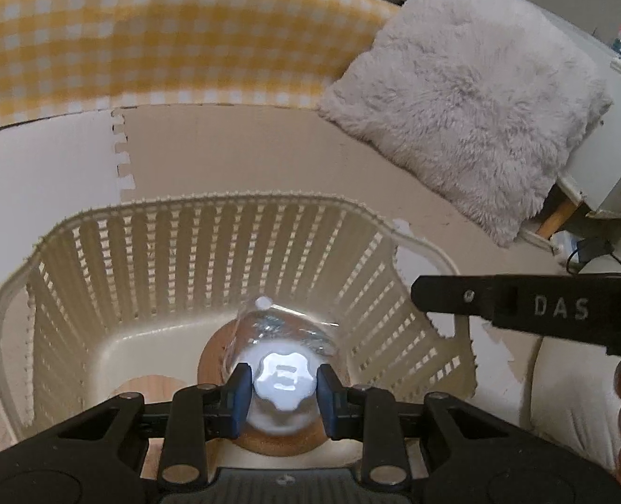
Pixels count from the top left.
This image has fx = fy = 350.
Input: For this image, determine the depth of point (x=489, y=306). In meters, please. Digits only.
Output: 0.118
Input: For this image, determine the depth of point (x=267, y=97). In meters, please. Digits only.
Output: 0.514
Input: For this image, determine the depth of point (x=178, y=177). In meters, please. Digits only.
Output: 0.332
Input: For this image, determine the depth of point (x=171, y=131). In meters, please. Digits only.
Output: 0.391
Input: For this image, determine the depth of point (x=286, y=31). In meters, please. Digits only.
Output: 0.423
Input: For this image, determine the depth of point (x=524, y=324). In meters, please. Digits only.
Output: 0.098
